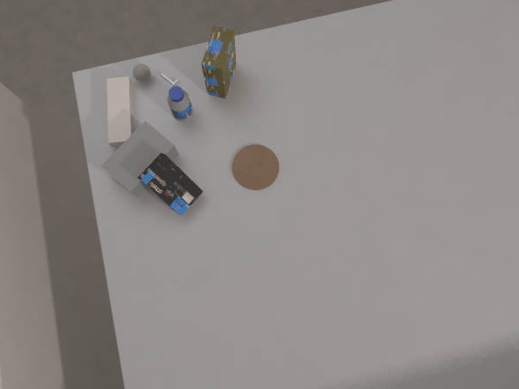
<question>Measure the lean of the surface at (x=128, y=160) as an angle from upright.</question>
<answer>90°</answer>
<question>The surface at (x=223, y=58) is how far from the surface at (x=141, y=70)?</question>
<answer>21.1 centimetres</answer>
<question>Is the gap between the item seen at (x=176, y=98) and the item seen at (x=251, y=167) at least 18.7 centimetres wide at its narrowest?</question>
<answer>no</answer>
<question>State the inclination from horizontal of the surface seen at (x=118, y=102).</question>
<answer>0°</answer>
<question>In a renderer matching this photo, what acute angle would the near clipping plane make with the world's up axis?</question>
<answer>77°</answer>
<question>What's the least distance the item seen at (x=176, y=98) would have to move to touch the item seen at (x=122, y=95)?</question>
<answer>8.7 centimetres</answer>
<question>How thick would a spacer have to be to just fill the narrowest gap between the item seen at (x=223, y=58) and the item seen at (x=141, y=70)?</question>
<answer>13.4 centimetres</answer>
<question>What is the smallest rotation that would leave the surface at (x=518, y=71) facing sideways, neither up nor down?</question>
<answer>90°</answer>
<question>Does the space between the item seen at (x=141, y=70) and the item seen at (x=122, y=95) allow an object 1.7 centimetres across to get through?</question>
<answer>no</answer>
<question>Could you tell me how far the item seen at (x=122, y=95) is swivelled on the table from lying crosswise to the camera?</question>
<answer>83°</answer>
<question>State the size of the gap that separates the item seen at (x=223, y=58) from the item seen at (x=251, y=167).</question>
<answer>12.3 centimetres</answer>
